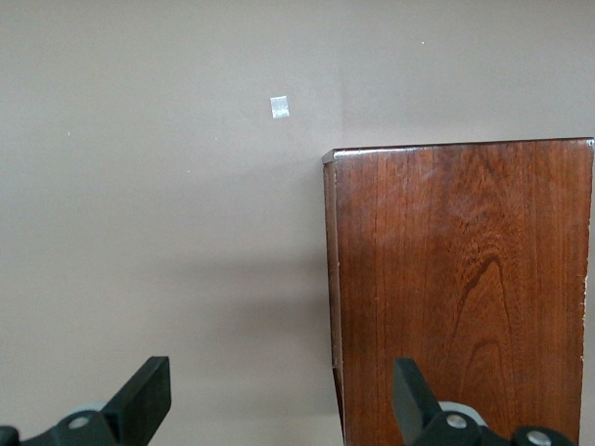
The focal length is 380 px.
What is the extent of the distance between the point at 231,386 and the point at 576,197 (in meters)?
0.544

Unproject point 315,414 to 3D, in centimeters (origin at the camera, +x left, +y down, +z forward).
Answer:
(-3.0, 31.7, 62.3)

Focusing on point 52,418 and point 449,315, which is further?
point 52,418

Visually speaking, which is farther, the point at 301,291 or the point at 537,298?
the point at 301,291

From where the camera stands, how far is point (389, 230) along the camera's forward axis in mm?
371

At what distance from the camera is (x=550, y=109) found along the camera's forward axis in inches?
21.89

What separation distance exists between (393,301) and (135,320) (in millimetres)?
423

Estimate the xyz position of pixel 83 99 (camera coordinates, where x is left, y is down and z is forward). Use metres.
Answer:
(0.312, -0.180, 0.556)

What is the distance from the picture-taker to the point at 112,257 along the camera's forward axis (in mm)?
589

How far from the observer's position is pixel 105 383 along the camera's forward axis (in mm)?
617

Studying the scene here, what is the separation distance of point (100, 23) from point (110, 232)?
0.986ft

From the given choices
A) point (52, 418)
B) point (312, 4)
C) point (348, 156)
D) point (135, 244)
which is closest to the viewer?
point (348, 156)

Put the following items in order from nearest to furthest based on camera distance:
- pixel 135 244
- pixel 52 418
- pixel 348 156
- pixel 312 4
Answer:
pixel 348 156 → pixel 312 4 → pixel 135 244 → pixel 52 418

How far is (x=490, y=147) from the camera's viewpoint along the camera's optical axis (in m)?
0.361

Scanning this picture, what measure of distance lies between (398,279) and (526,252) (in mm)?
132

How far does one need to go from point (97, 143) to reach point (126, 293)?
0.233 m

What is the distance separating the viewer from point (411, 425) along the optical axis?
12.1cm

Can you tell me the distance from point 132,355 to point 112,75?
430 millimetres

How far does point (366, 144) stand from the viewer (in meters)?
0.564

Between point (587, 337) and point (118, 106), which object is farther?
point (587, 337)

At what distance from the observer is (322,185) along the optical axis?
0.572 meters

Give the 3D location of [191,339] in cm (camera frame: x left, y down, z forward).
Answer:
(16.9, 18.6, 60.6)

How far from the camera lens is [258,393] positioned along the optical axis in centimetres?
61.9
